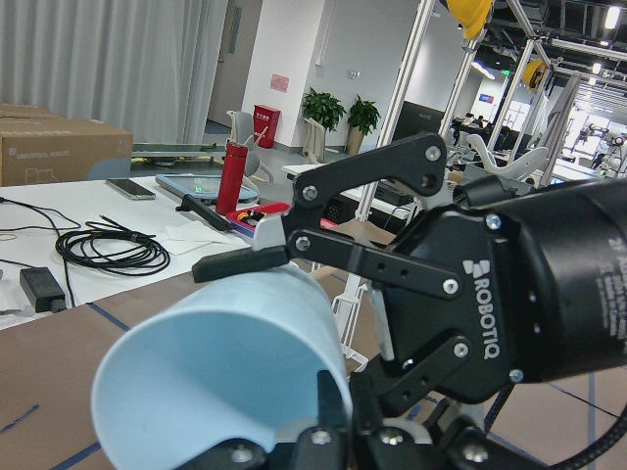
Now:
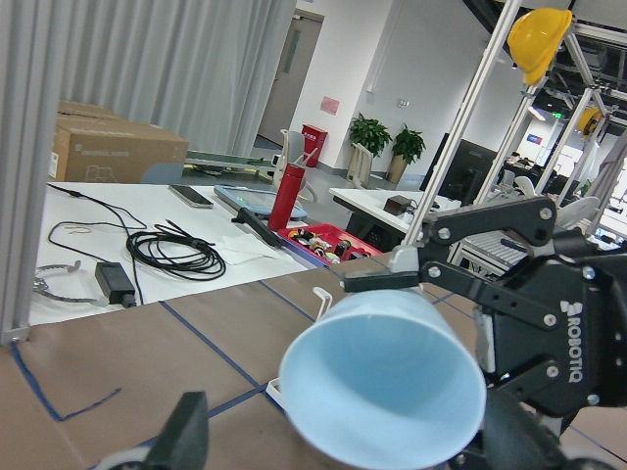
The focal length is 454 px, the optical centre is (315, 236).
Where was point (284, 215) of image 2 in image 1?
[232, 198]
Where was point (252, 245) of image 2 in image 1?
[198, 232]
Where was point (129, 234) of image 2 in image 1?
[60, 235]
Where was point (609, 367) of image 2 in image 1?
moved
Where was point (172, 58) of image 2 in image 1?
[106, 47]
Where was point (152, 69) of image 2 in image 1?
[85, 60]
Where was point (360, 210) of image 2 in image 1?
hidden
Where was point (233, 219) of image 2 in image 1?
[178, 208]
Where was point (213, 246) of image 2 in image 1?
[153, 238]
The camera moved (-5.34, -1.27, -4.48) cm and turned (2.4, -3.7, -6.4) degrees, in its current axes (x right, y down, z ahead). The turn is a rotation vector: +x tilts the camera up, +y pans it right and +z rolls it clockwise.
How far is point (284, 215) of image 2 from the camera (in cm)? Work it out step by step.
In image 1: (232, 198)
Lens distortion: small
Without the rotation = (232, 198) rotated by (-2.4, 3.7, 6.4) degrees = (266, 210)
Disparity in x = 266 - 284 = -18 px
Pixels from centre = 266 - 315 = -49 px
Depth = (focal length × move right - pixels from centre × move ahead) / disparity = (454 × (-5.34) - (-49) × (-4.48)) / (-18) = (-2424.36 - 219.52) / (-18) = -2643.88 / (-18) = 146.9 cm
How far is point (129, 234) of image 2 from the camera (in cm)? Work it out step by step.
In image 1: (60, 235)
Lens distortion: small
Without the rotation = (60, 235) rotated by (-2.4, 3.7, 6.4) degrees = (98, 228)
Disparity in x = 98 - 129 = -31 px
Pixels from centre = 98 - 315 = -217 px
Depth = (focal length × move right - pixels from centre × move ahead) / disparity = (454 × (-5.34) - (-217) × (-4.48)) / (-31) = (-2424.36 - 972.16) / (-31) = -3396.52 / (-31) = 109.6 cm
